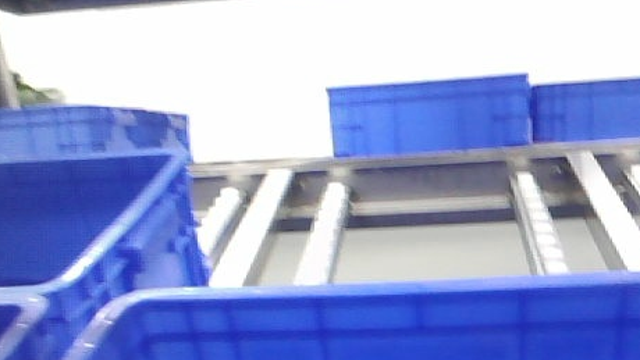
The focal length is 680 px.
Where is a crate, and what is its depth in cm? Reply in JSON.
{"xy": [416, 117], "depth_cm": 131.4}
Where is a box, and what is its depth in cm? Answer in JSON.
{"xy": [608, 109], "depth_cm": 155.8}
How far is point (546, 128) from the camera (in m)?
1.577
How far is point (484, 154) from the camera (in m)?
1.029
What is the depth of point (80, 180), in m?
0.754
